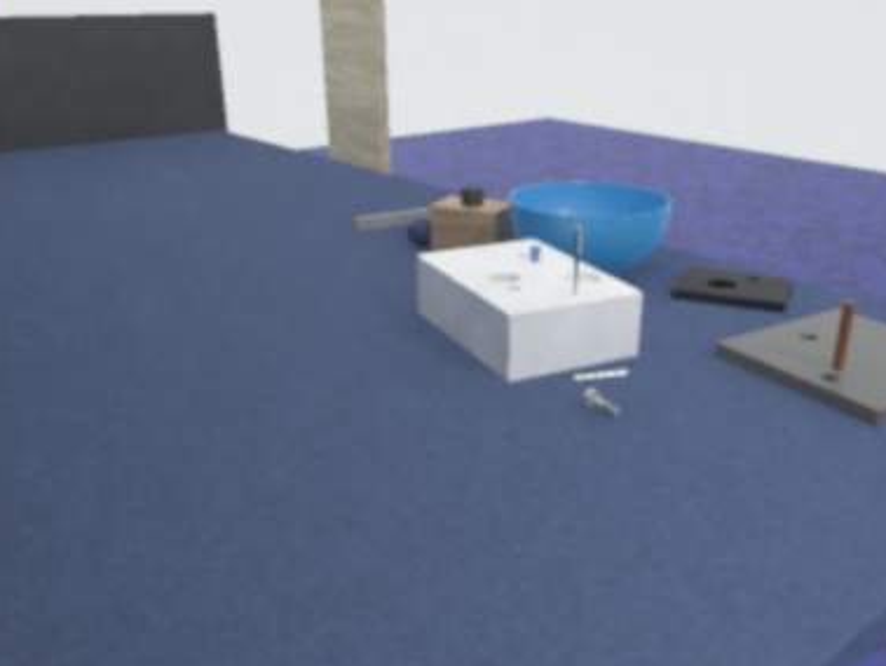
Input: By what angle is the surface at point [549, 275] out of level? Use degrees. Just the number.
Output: 1
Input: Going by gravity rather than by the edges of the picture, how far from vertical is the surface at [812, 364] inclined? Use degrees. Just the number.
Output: 89
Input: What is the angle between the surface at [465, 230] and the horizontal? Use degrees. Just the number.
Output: 90
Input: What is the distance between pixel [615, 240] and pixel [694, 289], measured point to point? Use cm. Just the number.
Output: 11.1
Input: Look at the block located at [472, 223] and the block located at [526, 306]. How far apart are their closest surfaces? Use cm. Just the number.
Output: 13.1
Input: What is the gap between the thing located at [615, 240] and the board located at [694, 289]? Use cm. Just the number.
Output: 4.7
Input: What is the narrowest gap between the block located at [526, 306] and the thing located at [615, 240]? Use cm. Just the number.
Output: 4.5
